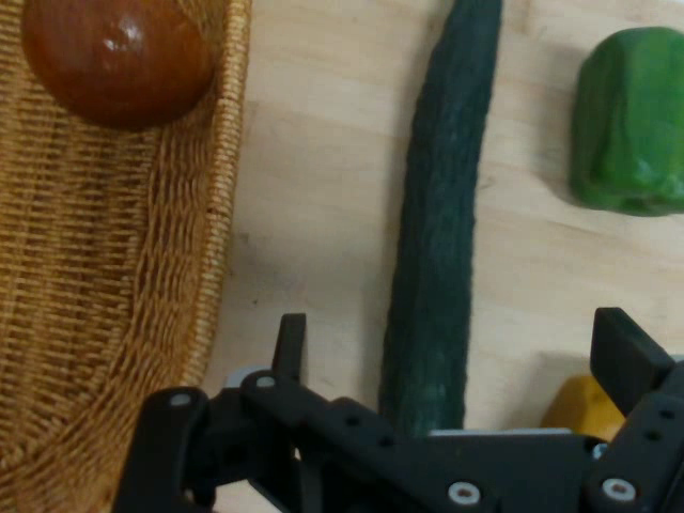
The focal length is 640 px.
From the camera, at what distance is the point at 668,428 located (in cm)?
10.9

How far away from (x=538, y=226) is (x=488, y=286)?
4.2cm

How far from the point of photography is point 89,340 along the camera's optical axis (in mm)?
296

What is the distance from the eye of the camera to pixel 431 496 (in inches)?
3.67

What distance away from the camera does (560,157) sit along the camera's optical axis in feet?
1.11

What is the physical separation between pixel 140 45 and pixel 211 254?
9.1cm

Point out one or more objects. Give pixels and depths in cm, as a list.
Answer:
- linkage (524,468): 10.7 cm
- board (310,203): 32.3 cm

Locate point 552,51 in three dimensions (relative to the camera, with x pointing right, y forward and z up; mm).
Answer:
(112, 350, 110)

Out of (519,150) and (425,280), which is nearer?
(425,280)

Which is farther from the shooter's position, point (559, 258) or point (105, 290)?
point (559, 258)

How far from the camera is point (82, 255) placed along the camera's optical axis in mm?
301

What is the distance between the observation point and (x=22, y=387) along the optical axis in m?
0.29

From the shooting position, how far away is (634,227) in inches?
13.27

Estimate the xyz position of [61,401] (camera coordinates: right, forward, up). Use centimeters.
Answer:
(-12.5, 29.0, -6.5)

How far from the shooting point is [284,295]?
31.5 centimetres

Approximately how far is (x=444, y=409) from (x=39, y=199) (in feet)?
0.69

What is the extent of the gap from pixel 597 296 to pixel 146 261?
0.729 ft
